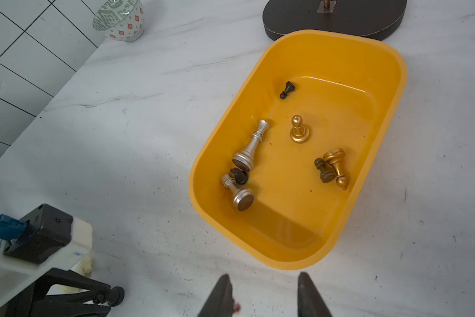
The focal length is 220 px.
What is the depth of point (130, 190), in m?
0.34
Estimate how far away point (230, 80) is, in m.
0.37
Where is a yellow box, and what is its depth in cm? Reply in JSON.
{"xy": [300, 260], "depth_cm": 17.5}
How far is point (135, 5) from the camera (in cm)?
45.8
